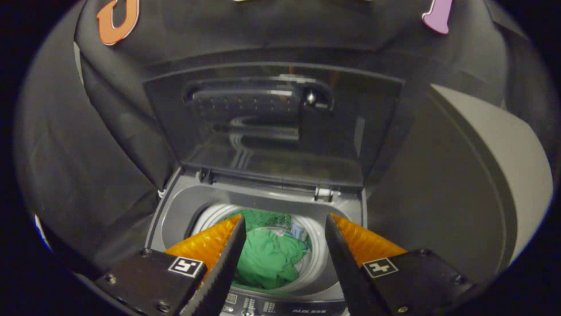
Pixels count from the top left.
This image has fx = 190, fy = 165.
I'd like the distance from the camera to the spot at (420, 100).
46.1 cm
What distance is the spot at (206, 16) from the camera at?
31.6 cm
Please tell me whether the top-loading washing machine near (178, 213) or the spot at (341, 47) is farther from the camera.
The spot at (341, 47)
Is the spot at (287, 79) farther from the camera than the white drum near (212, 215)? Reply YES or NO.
NO
